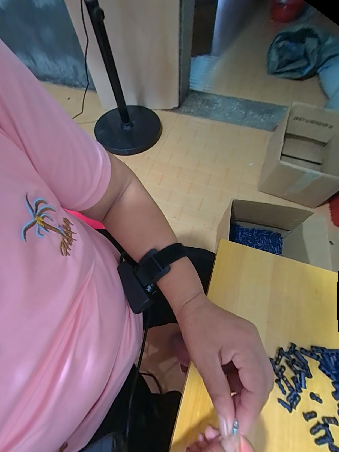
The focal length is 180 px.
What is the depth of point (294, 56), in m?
1.16
